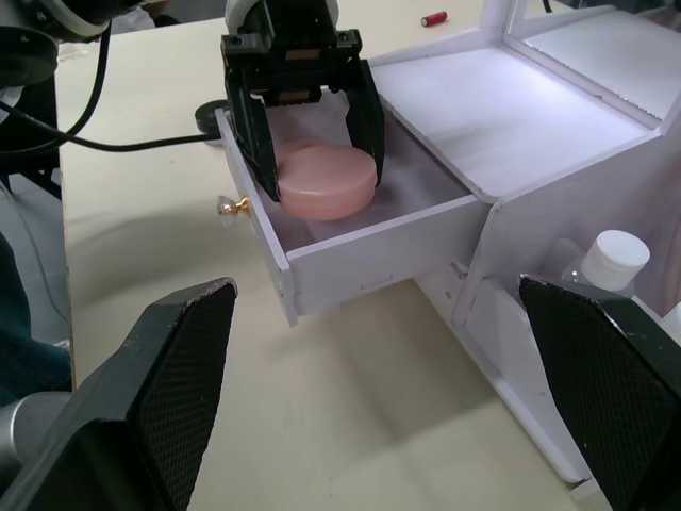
farther item, the point at (327, 72) vs the open drawer at (362, 250) = the point at (327, 72)
shallower of the point at (537, 418) and the point at (34, 416) = the point at (537, 418)
range to the point at (85, 330) = 11.5 inches
the point at (132, 272) depth from viewpoint = 12.9 inches
depth to the point at (633, 101) = 9.7 inches
distance the point at (522, 191) to the open drawer at (362, 250) = 3.3 inches
measured depth of the point at (522, 191) = 8.0 inches
Distance (the point at (85, 330), the point at (537, 418)) = 11.8 inches
